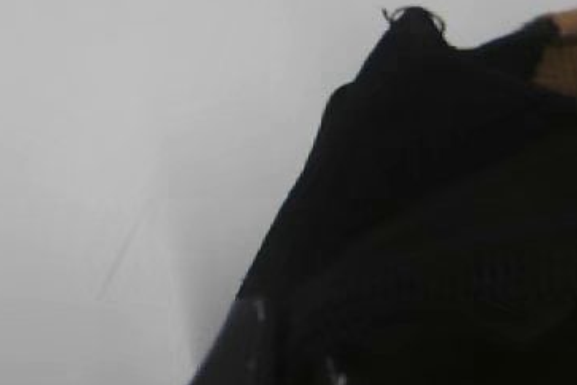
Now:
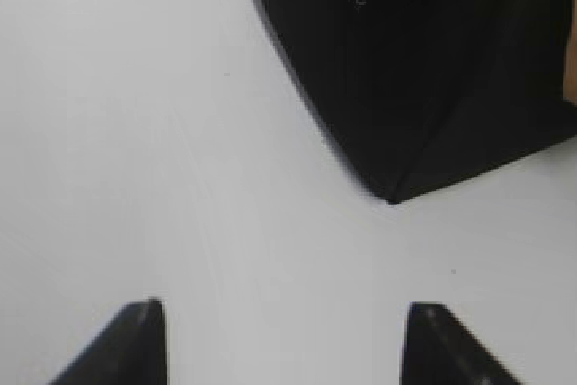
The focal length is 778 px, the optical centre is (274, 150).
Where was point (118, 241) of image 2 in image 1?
out of view
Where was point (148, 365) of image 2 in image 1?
on the gripper
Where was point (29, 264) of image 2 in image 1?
out of view
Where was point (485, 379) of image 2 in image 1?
on the gripper
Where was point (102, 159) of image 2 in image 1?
out of view
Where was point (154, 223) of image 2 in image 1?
out of view
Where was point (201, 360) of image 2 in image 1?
out of view
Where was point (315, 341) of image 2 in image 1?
out of view
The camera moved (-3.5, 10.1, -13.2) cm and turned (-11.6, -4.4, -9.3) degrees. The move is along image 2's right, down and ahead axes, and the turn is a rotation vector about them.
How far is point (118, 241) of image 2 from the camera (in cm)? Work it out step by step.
Same point in image 1: out of view, so can't triangulate
Depth by eye ≈ 35.8 cm
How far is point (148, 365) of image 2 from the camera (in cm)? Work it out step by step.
Same point in image 1: it moves with the camera, so can't triangulate
Depth by eye ≈ 10.1 cm
